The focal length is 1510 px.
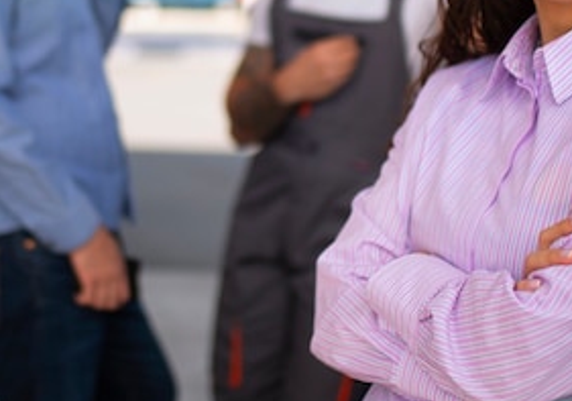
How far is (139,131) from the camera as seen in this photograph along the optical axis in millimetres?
13886

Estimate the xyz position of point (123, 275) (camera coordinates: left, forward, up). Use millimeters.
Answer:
(352, 3299, -162)

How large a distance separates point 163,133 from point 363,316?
39.3 feet

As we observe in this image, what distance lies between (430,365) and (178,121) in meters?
13.2

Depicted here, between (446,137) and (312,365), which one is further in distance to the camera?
(312,365)

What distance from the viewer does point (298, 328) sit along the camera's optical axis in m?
3.74

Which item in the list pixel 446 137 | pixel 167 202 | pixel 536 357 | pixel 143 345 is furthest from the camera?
pixel 167 202

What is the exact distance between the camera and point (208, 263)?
8.24m

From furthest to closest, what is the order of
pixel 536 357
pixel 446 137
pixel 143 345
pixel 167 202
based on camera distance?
1. pixel 167 202
2. pixel 143 345
3. pixel 446 137
4. pixel 536 357

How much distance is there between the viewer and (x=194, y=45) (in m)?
26.6

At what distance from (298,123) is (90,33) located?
638mm

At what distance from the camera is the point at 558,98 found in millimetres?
1750

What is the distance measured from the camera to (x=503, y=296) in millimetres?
1585

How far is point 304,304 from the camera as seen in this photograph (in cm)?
370

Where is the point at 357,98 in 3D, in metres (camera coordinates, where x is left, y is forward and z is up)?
(-0.18, 3.71, 0.25)

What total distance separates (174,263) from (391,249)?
6343mm

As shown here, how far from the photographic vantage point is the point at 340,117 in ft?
12.2

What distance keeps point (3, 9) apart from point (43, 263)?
0.54 metres

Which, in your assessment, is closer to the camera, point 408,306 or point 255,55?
point 408,306

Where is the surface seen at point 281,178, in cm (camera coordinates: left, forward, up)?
(1, 375, 6)

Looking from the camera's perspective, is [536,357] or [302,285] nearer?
[536,357]

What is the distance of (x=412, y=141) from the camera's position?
194cm

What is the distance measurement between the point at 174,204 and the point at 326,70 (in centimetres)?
618
